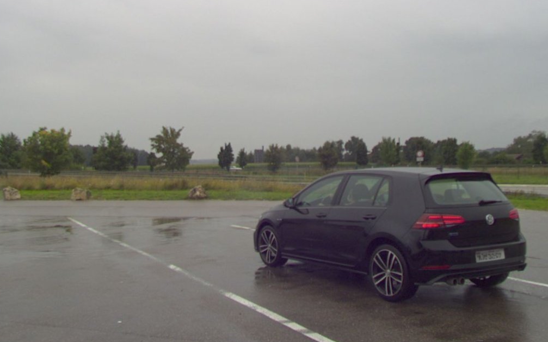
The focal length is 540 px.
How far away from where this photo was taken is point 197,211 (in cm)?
2050

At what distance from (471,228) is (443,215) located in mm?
293

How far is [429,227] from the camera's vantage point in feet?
18.3

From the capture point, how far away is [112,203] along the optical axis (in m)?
25.3

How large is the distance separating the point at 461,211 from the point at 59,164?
204ft

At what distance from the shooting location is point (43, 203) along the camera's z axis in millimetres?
26292

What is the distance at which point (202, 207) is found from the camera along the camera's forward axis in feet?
71.7

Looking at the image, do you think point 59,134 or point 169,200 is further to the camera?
point 59,134

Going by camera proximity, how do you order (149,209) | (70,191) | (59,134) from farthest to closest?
(59,134) > (70,191) > (149,209)

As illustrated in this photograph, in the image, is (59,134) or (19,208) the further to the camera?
(59,134)

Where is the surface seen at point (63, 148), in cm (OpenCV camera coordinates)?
(-2387, -245, 6022)

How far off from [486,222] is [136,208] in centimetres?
1833

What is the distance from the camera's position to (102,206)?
24.0 meters

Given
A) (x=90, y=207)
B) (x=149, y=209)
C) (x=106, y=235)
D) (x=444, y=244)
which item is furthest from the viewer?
(x=90, y=207)

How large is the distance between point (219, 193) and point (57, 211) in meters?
8.05

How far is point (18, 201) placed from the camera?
27.8m

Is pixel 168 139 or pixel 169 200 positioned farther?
pixel 168 139

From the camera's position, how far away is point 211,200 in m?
25.2

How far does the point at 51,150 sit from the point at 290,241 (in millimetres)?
56738

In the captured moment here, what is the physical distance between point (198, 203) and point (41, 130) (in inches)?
1738

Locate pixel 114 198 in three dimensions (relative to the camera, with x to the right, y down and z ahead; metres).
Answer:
(-8.09, 1.36, 26.99)

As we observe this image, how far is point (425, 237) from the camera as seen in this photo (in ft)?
18.5

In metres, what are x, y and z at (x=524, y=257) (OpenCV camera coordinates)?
(2.51, 0.85, 5.61)
